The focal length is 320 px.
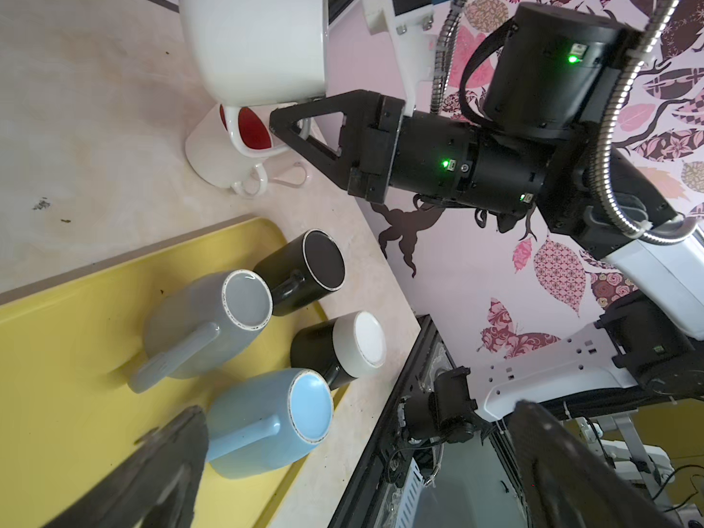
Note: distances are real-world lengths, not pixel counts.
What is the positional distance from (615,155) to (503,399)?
0.337 metres

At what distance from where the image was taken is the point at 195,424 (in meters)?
0.095

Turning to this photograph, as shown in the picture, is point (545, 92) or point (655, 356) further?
point (655, 356)

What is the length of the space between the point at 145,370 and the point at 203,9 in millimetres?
241

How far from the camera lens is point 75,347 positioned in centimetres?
26.4

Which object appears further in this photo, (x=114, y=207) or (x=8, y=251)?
(x=114, y=207)

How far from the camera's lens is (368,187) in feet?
0.725

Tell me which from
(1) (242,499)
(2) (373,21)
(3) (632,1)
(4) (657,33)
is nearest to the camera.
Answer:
(4) (657,33)

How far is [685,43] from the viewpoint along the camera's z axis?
52.8 centimetres

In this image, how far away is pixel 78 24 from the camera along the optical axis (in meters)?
0.363

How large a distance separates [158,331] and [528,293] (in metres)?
0.734

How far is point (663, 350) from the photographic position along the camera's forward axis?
0.334 metres

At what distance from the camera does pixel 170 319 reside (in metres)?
0.287

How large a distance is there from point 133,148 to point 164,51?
0.192 metres

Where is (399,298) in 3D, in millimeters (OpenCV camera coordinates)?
(114, 74, 770)

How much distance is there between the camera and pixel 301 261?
381mm

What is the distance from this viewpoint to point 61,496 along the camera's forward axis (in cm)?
23.2

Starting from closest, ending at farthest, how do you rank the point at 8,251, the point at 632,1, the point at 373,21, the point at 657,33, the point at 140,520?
the point at 140,520 < the point at 657,33 < the point at 373,21 < the point at 8,251 < the point at 632,1

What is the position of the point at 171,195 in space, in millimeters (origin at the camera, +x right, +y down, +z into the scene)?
(-213, -77, 382)

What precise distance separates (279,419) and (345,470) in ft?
0.731

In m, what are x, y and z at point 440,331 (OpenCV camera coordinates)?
(0.232, 0.162, 0.857)

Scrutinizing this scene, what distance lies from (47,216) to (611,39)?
42.3 cm

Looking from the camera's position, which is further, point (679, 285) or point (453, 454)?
point (453, 454)
